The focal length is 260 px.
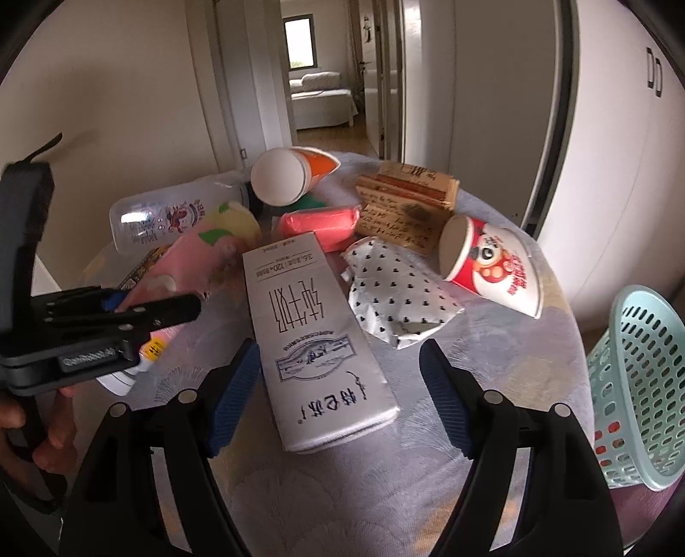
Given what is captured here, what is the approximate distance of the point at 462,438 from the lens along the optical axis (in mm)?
66

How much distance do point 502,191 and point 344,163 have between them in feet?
1.521

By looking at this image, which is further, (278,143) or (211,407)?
(278,143)

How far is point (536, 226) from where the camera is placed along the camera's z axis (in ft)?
1.455

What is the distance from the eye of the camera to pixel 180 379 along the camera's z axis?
147 mm

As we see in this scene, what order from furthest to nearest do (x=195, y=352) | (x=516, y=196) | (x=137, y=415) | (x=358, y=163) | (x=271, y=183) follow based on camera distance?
(x=516, y=196)
(x=358, y=163)
(x=271, y=183)
(x=195, y=352)
(x=137, y=415)

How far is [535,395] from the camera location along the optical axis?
119mm

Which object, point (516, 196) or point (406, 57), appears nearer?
point (516, 196)

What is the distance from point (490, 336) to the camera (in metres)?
0.153

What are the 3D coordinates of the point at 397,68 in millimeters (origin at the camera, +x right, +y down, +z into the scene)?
(199, -754, 709)

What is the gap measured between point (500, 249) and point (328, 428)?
6.00 inches

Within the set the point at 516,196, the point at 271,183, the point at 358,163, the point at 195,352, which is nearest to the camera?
the point at 195,352

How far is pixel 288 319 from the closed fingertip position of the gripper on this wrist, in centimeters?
3.3

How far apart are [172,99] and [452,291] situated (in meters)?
0.980

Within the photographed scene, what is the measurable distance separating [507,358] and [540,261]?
0.374ft

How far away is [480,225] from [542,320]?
87 millimetres

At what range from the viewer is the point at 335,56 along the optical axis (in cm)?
335.7

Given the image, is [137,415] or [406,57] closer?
[137,415]

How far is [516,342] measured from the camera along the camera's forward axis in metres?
0.147

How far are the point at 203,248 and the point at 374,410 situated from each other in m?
0.150

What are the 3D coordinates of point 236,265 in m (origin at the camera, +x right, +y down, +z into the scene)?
(-0.080, -0.010, 0.189)

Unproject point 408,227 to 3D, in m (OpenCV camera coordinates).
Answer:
(0.058, -0.045, 0.225)

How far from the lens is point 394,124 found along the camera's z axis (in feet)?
3.128

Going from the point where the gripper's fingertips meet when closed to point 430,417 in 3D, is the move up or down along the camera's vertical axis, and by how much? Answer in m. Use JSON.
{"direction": "down", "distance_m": 0.040}

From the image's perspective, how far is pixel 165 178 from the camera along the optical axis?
2.169ft

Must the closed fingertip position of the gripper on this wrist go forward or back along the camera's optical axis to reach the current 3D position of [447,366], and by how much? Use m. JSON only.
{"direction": "back", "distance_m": 0.039}

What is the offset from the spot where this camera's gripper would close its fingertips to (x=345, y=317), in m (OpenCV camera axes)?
(0.000, -0.017, 0.004)
